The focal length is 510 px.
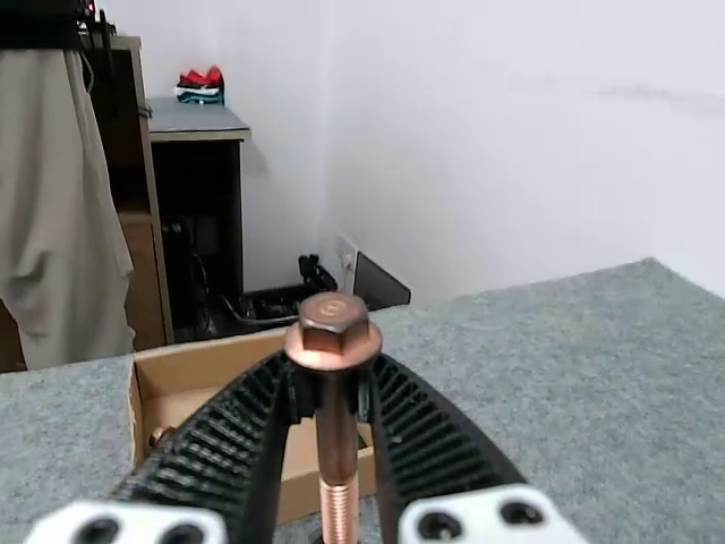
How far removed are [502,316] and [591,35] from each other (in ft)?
1.419

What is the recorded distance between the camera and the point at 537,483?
1.204 ft

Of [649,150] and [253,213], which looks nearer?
[649,150]

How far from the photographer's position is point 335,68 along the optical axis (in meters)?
1.537

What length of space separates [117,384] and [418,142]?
88.3 centimetres

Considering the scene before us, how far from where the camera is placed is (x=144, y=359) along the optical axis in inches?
16.59

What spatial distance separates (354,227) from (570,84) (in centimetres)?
89.9

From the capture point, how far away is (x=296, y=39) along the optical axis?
1.543m

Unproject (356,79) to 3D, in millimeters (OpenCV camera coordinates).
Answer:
(22, -515, 1420)

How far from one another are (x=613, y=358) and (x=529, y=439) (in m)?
0.157

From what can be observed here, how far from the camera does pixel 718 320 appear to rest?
561mm

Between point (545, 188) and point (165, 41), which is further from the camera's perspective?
point (165, 41)

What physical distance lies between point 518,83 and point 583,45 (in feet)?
0.454

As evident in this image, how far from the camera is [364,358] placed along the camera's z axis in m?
0.115

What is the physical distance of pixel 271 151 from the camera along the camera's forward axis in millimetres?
1649

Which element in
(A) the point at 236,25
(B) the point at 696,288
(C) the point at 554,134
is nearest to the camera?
(B) the point at 696,288

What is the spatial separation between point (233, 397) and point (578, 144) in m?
0.785

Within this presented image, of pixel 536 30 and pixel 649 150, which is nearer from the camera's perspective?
pixel 649 150

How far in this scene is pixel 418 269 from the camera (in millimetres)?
1271

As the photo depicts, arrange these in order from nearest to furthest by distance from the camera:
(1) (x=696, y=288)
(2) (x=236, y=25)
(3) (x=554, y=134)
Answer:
1. (1) (x=696, y=288)
2. (3) (x=554, y=134)
3. (2) (x=236, y=25)

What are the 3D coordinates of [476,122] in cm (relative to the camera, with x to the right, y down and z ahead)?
(24.3, -27.2, 97.6)

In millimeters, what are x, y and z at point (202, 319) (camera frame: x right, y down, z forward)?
(-468, 167, 1652)

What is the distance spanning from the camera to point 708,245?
2.013 ft
